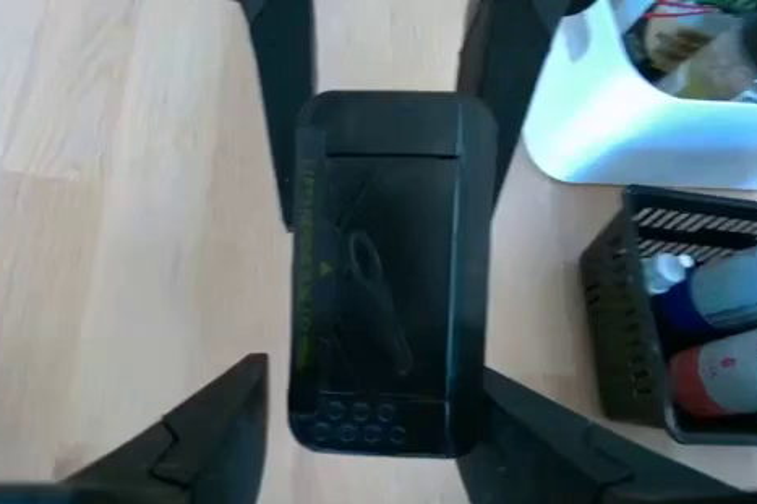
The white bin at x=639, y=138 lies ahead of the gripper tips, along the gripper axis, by 6.5 inches.
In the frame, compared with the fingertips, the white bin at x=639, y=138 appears higher.
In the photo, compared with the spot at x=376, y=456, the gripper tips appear higher.
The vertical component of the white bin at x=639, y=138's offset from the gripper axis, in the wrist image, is 1.4 inches up.
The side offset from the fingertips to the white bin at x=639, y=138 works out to 5.8 inches to the right.
